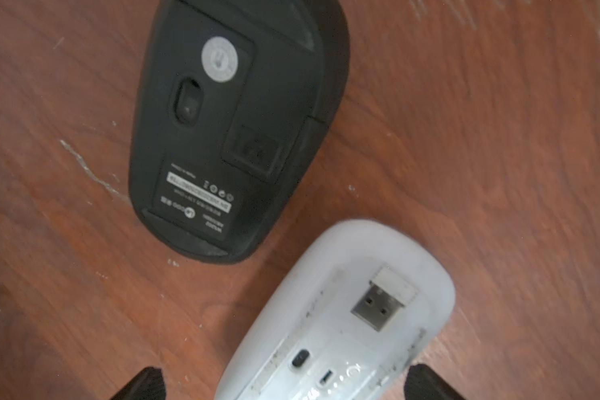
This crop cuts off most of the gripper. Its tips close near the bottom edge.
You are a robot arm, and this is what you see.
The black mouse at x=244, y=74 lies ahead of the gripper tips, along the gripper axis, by 3 cm.
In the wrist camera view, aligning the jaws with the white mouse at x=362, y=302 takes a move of 3 cm right and 2 cm up.
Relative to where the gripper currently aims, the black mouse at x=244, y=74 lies 1 cm left and 9 cm up.
